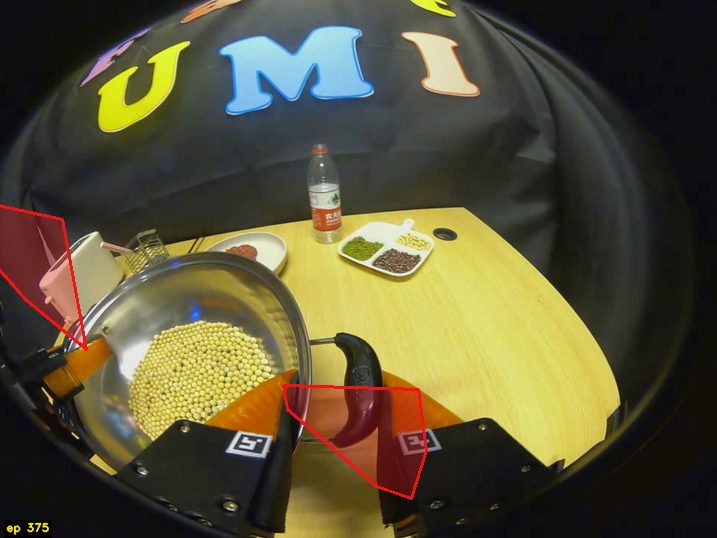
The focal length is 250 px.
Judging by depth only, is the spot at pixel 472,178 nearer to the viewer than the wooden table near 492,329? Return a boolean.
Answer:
False
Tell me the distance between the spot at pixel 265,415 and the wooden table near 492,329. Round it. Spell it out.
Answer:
Thirty-one centimetres
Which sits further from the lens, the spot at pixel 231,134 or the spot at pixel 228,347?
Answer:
The spot at pixel 231,134
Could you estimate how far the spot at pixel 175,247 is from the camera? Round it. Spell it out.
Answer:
Fifty-one centimetres
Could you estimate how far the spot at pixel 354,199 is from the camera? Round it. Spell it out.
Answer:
Fifty-eight centimetres
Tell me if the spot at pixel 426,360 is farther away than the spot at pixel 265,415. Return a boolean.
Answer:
True
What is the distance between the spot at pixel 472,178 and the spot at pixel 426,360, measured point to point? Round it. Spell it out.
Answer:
Fifty-five centimetres
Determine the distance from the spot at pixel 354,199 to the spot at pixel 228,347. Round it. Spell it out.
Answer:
Forty-nine centimetres
